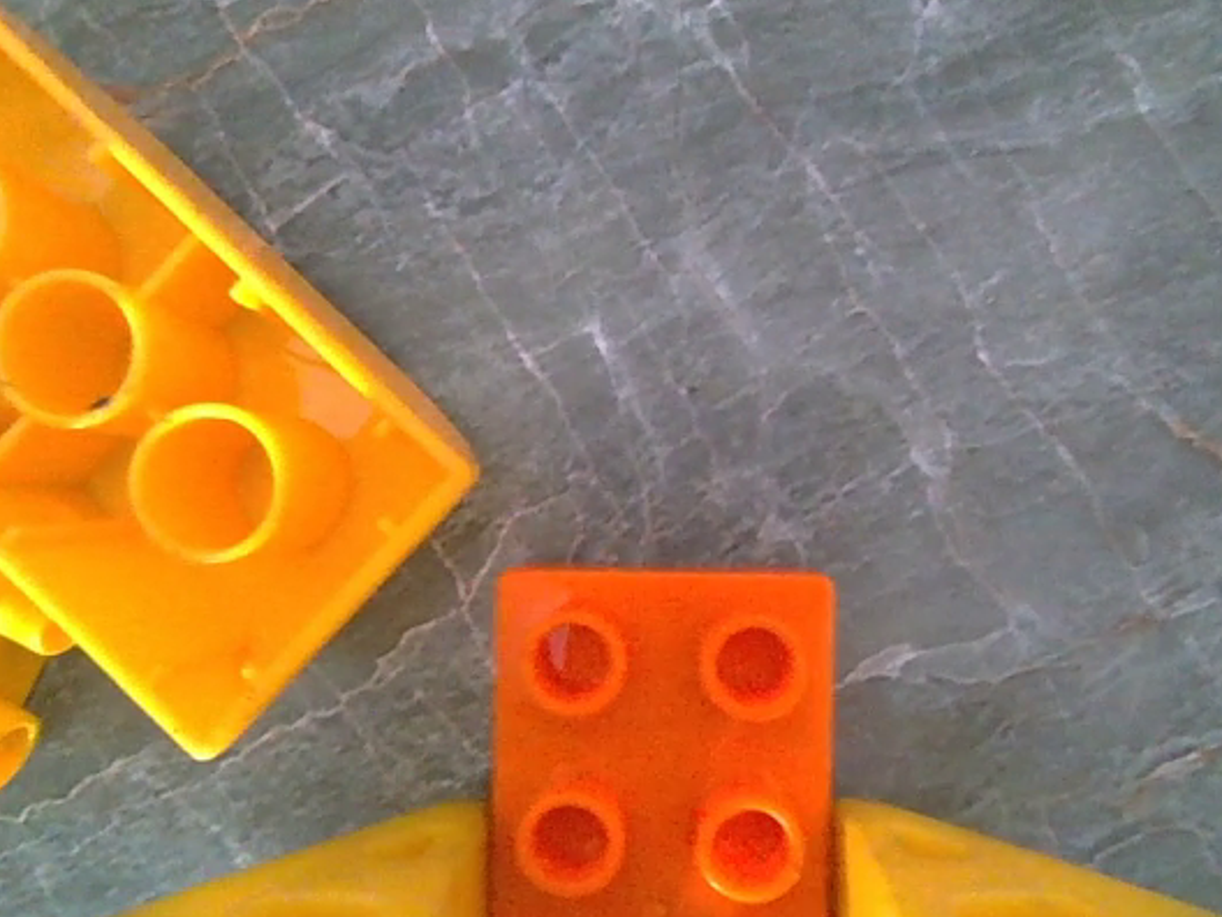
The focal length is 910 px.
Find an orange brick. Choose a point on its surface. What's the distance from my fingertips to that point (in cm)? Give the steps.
Where the fingertips would meet: at (668, 844), depth ≈ 9.3 cm
Orange brick: at (663, 698), depth ≈ 8.3 cm
Forward = object depth - fingertip depth = 8.3 - 9.3 = -1.0 cm
Right of the fingertips ≈ -0.1 cm
Down from the fingertips ≈ -1.7 cm
Distance = √(forward² + right² + down²) = √((-1.0)² + (-0.1)² + (-1.7)²) = 2.0 cm
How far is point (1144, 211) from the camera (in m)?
0.092
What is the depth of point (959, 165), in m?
0.093
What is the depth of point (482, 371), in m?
0.093
